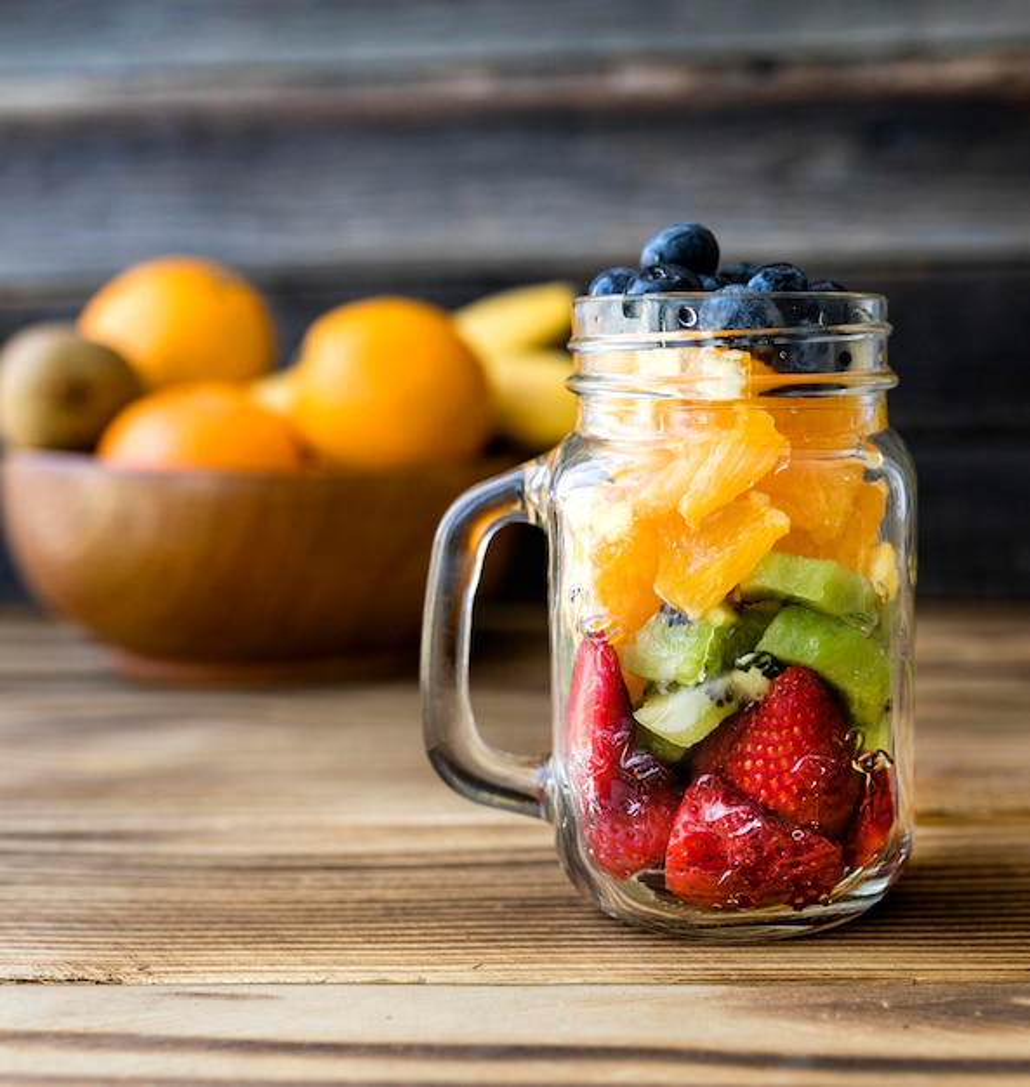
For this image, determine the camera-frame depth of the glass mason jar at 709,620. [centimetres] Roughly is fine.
43 cm
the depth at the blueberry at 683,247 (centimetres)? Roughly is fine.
45 cm
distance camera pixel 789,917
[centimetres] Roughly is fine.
44 cm
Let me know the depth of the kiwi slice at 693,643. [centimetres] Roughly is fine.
43 cm
